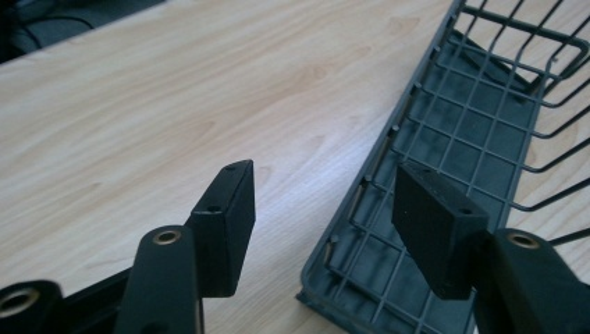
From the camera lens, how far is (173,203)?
0.222 m

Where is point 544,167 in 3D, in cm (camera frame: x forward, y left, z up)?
(22.3, -18.6, 0.0)

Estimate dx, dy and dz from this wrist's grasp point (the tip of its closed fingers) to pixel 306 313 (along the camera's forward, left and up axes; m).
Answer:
(0.075, 0.002, -0.084)

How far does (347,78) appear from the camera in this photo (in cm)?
27.3

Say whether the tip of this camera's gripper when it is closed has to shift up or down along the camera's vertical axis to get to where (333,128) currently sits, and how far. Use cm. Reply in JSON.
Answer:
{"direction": "up", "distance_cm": 3.9}

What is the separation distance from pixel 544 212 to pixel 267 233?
0.664ft

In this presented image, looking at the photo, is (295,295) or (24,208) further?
(24,208)

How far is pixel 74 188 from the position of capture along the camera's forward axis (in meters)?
0.229

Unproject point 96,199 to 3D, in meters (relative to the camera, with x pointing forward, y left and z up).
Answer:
(0.225, 0.149, -0.024)

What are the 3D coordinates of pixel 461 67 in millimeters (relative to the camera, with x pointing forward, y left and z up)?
(273, -151, 91)

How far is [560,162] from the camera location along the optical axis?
236mm

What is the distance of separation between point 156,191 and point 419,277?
0.641 ft

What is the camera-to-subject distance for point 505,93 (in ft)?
0.791

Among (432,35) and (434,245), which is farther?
(432,35)

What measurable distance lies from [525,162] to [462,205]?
8.45 inches

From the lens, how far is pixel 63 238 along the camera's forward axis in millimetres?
212

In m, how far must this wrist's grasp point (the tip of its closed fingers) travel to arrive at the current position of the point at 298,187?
0.113

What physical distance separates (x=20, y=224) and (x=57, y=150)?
6.2 centimetres

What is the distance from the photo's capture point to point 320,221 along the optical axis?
0.214m

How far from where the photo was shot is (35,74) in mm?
284

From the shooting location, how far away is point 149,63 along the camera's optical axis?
0.941ft

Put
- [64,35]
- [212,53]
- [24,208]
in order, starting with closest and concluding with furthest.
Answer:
1. [24,208]
2. [212,53]
3. [64,35]

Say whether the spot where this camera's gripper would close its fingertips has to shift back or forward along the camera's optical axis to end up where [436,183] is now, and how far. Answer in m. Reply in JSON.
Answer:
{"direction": "back", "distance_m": 0.027}

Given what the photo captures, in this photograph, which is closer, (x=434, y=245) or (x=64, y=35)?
(x=434, y=245)

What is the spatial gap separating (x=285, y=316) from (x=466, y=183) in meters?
0.156

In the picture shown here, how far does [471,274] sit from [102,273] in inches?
8.60

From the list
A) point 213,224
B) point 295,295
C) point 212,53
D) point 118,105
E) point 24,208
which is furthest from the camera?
point 212,53
